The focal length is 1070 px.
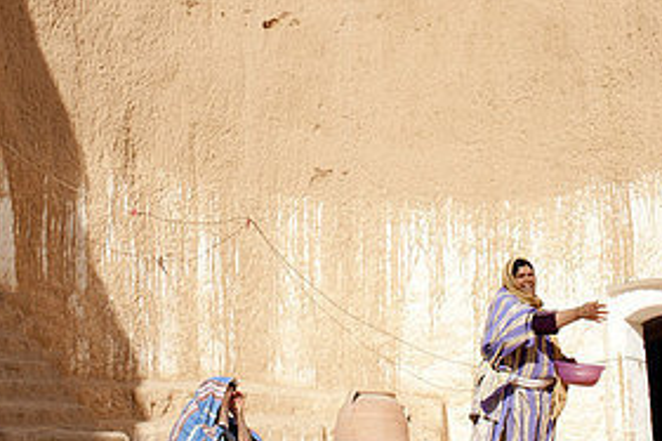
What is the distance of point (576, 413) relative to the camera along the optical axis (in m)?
12.3

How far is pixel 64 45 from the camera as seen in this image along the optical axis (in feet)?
41.8

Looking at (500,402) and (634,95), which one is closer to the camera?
(500,402)

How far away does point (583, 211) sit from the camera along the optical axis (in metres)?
12.7

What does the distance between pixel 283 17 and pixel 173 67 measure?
1838 mm

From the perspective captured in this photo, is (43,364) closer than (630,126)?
Yes

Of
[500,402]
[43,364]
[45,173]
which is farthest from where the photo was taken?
[45,173]

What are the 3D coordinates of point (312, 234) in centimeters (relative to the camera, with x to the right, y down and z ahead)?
(-24, 17, 1395)

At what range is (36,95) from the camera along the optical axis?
12353 millimetres

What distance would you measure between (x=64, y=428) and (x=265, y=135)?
6280 millimetres

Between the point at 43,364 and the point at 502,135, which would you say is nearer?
the point at 43,364

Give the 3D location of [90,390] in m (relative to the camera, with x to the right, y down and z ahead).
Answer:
(-2.38, 1.66, 10.81)

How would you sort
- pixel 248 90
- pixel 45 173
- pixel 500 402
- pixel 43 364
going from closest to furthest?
pixel 500 402
pixel 43 364
pixel 45 173
pixel 248 90

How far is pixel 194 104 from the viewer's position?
13726mm

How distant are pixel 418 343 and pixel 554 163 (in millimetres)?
2816

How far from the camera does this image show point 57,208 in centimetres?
1208

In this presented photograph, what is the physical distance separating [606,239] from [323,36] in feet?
15.7

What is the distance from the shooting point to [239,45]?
14344 mm

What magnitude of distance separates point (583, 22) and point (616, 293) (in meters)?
3.39

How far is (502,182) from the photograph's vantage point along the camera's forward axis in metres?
13.4

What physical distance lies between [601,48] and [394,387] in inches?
194

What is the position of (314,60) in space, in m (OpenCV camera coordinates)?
(-0.23, -2.20, 14.52)

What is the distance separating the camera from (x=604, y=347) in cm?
1240
